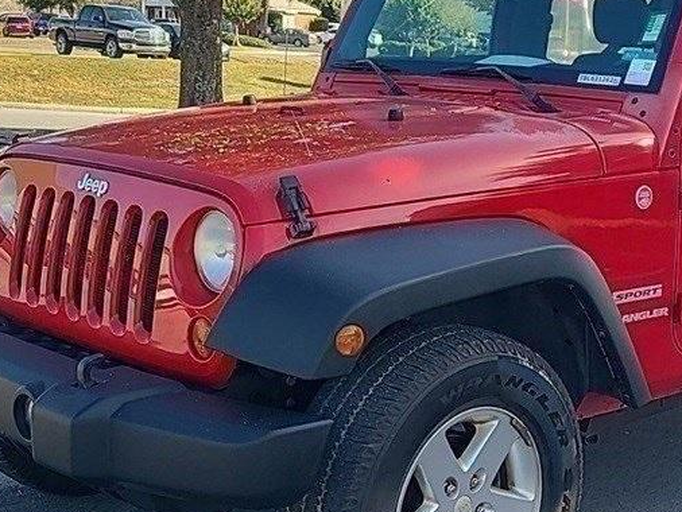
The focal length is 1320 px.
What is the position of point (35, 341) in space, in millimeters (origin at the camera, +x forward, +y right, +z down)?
(3684, -826, 233)

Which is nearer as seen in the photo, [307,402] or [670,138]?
[307,402]

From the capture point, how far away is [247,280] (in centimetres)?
310

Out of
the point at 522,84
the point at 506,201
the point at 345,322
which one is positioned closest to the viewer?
the point at 345,322

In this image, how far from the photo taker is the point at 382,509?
3.17 metres

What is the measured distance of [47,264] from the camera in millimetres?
3644

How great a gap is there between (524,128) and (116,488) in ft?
4.85

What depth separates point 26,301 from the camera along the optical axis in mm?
3724

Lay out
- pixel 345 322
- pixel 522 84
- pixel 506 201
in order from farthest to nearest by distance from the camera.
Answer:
pixel 522 84
pixel 506 201
pixel 345 322

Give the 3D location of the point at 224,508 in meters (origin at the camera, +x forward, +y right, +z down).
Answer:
(3.18, -0.28, 0.60)

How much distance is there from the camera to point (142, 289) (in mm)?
3343

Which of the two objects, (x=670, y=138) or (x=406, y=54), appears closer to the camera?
(x=670, y=138)

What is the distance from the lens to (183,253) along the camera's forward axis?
128 inches

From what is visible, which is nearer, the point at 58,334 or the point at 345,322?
the point at 345,322

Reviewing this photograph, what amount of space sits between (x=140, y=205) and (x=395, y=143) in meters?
0.68

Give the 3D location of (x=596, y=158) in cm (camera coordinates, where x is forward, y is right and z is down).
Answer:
(370, 72, -28)

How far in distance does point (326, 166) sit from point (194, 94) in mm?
10630

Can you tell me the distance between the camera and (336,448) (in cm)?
311

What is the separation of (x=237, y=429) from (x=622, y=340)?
122cm

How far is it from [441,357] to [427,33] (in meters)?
1.82

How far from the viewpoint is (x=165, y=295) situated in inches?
130

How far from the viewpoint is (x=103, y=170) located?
11.6ft

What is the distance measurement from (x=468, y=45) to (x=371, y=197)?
1.42 meters
